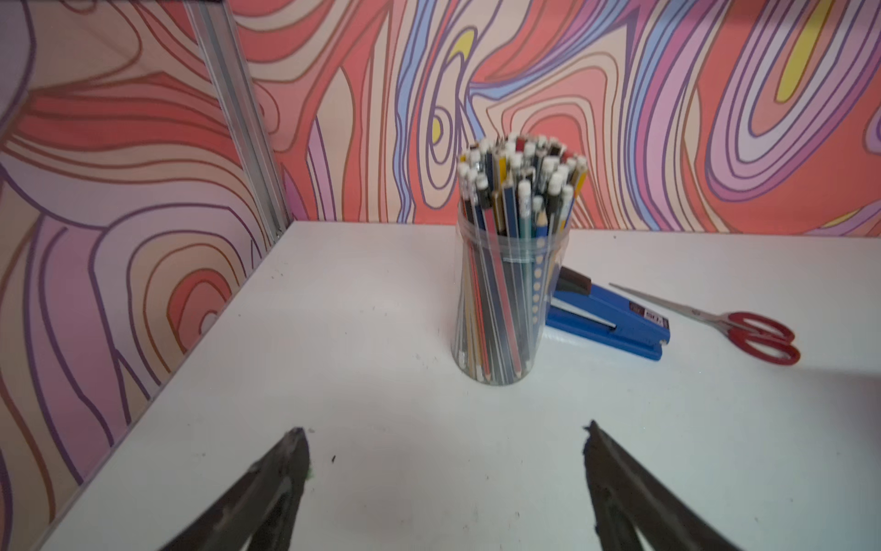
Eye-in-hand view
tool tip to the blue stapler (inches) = 11
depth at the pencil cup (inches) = 9
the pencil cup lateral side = right
